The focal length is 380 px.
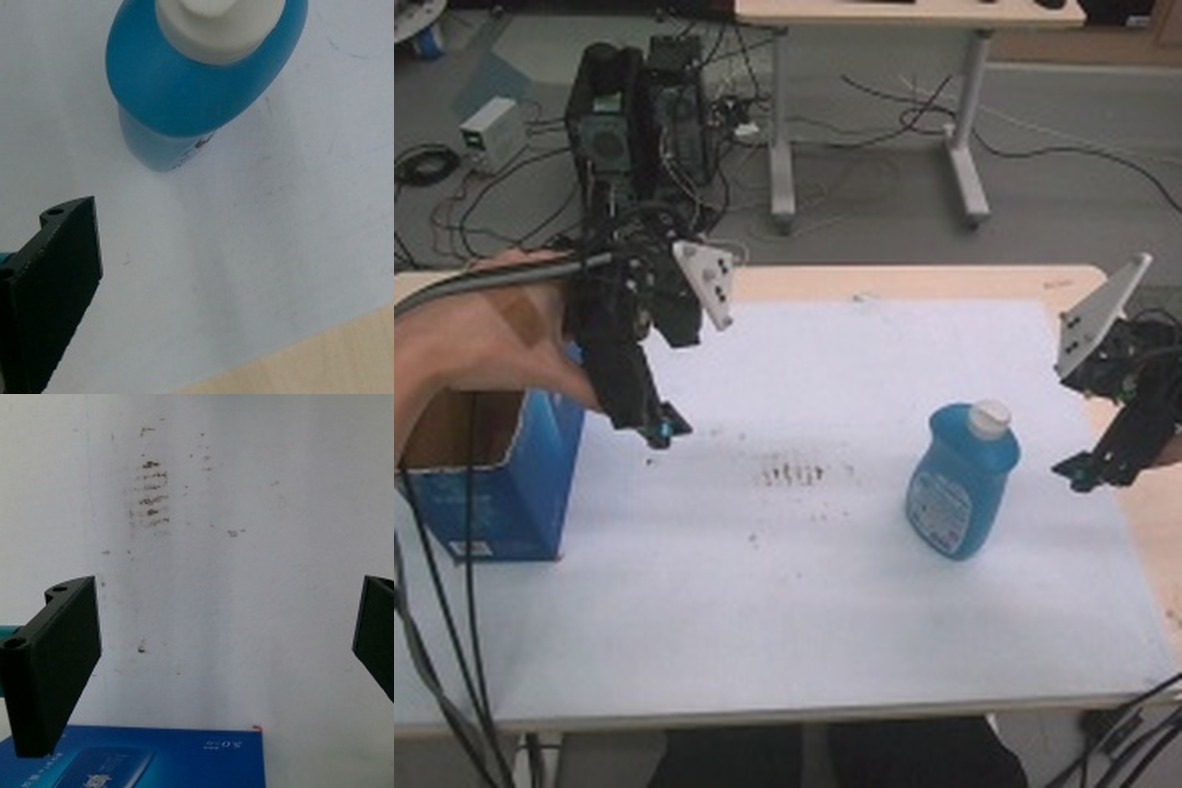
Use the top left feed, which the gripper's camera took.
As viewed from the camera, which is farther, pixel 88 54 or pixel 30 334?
pixel 88 54

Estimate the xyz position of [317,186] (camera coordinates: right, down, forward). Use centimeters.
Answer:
(9.4, -0.8, 29.0)

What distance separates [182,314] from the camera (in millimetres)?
277

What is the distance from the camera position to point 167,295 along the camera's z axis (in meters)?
0.28

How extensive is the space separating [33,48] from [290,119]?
0.636 feet

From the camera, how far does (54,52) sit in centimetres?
26.7

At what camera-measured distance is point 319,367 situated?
0.29 meters

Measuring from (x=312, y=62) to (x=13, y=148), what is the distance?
232 mm

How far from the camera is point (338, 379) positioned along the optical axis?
290 millimetres

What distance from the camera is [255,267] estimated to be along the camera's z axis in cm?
28.3

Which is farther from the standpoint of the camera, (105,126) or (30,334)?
(105,126)

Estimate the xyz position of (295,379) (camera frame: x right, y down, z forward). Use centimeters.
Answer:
(7.6, 14.0, 28.6)

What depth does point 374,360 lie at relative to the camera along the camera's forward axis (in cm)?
29.4

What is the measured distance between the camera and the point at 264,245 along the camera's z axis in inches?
11.19

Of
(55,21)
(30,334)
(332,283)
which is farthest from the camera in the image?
(332,283)

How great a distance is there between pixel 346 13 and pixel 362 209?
0.16m

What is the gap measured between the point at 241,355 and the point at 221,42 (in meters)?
0.25

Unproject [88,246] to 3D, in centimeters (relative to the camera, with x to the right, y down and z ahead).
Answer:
(-2.8, 1.3, 9.9)

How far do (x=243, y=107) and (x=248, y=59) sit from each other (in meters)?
0.02

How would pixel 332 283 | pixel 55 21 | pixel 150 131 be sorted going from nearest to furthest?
pixel 150 131 → pixel 55 21 → pixel 332 283

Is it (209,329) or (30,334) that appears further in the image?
(209,329)

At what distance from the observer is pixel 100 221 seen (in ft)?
0.89

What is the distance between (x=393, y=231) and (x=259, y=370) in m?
0.15
